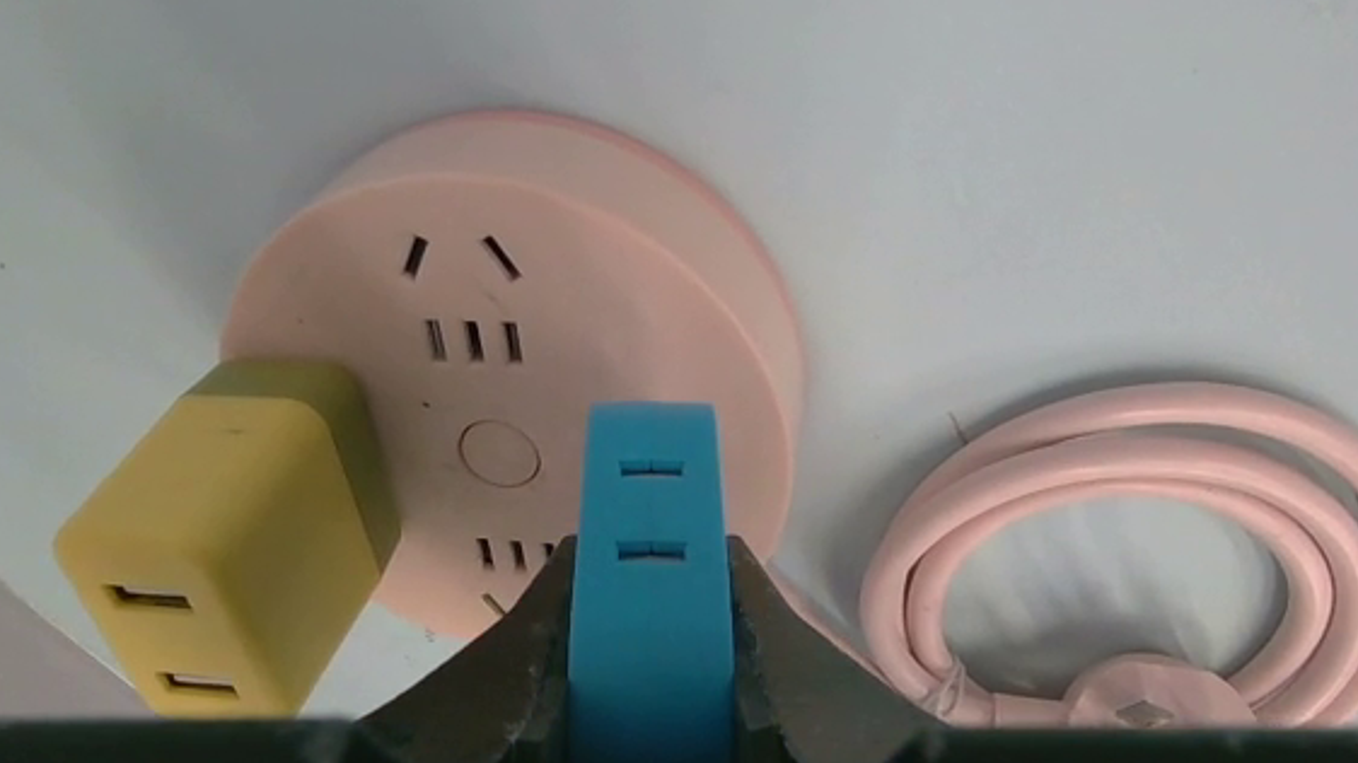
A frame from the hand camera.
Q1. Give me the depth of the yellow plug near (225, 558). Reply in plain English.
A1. Maybe 12.9 cm.

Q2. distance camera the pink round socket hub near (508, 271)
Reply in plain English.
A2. It's roughly 14.5 cm from the lens.

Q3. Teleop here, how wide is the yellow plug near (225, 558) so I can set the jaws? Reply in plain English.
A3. Roughly 5.4 cm.

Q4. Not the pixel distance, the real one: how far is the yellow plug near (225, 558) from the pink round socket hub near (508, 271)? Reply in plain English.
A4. Roughly 5.8 cm.

